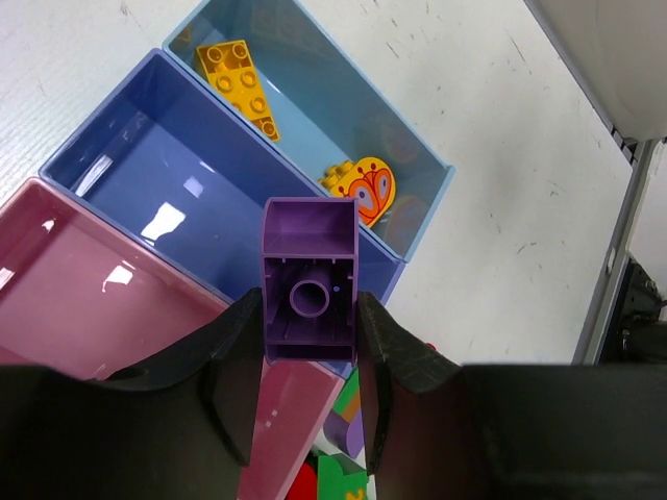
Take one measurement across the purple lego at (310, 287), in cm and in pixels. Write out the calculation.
Actual size ≈ 5.6 cm
Endpoints: (310, 198), (310, 359)
Size in the image = 359 - 198 = 161 px
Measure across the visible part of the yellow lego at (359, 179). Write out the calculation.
Actual size ≈ 4.4 cm
Endpoints: (342, 164), (389, 206)
Size in the image = √((389 - 342)² + (206 - 164)²) = 63 px
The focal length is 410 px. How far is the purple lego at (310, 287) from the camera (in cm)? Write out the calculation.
Depth = focal length × actual size / size in the image = 410 × 5.6 / 161 = 14.3 cm
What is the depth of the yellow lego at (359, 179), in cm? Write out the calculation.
Depth = focal length × actual size / size in the image = 410 × 4.4 / 63 = 28.6 cm
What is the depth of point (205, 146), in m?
0.235
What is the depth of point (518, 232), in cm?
41.5
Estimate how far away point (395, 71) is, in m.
0.341
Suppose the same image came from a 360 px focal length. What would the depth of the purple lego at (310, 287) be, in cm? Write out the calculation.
Depth = focal length × actual size / size in the image = 360 × 5.6 / 161 = 12.5 cm
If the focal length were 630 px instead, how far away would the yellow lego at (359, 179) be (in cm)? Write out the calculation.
Depth = focal length × actual size / size in the image = 630 × 4.4 / 63 = 44.0 cm
